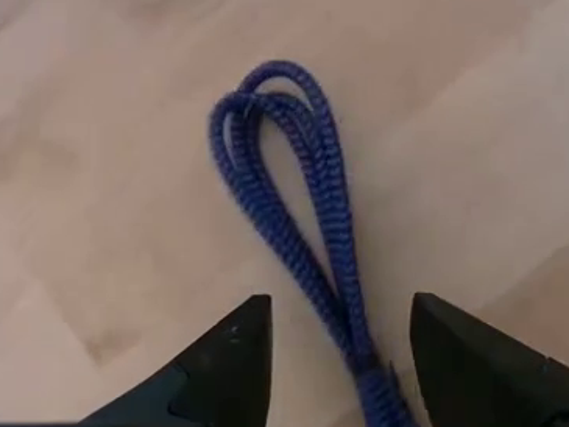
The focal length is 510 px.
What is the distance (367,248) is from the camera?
0.417 feet

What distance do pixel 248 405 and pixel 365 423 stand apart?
54mm

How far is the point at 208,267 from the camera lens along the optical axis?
0.13 meters

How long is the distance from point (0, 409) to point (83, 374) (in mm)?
27

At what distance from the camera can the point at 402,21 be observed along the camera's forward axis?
0.424 ft

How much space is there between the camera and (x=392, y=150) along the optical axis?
0.13 m

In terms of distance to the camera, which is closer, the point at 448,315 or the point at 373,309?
the point at 448,315

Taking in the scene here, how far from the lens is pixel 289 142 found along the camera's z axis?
0.13 m

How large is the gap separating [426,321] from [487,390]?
23 mm

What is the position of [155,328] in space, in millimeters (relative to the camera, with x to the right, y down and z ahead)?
(-35, 31, 135)

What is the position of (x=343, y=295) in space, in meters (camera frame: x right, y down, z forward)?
(0.014, 0.020, 0.122)

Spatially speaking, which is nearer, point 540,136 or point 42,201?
point 540,136

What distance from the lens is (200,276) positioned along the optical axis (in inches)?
5.26

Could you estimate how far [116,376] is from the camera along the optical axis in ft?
0.45

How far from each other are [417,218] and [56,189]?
3.87 inches

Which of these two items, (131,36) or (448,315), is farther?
(131,36)

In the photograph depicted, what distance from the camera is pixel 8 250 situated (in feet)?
0.47

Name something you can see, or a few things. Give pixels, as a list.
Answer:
- purple-blue cable [306, 215]
